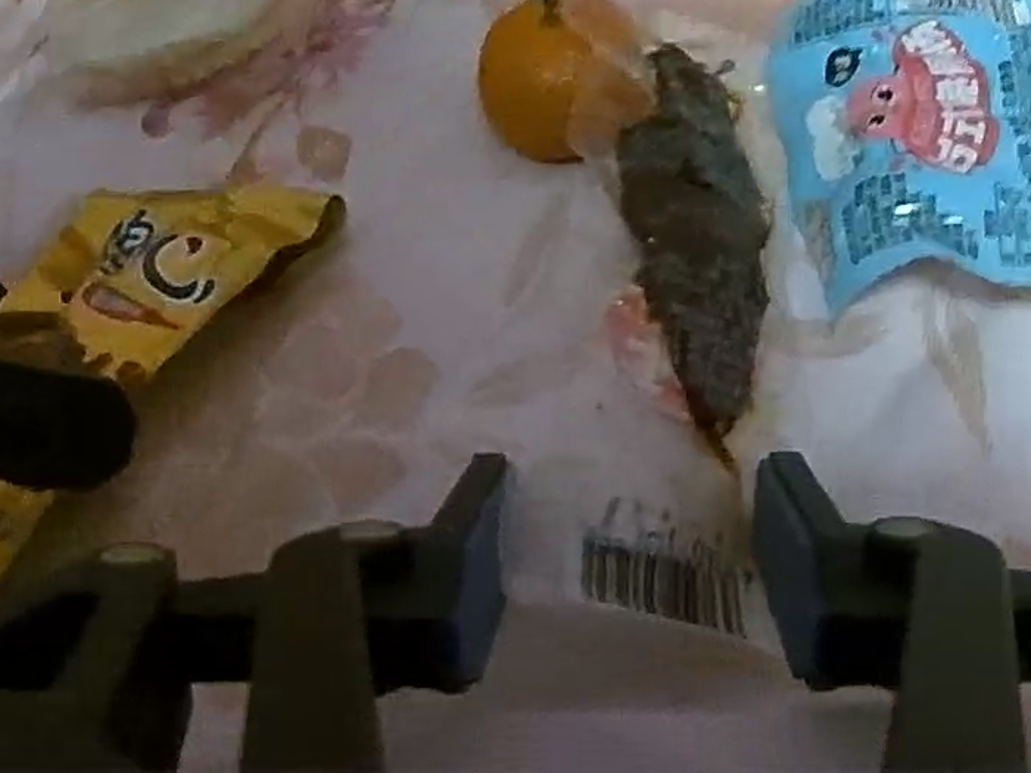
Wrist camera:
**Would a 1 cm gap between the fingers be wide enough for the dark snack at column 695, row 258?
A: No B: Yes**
A: No

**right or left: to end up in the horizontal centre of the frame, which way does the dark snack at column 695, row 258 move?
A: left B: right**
A: left

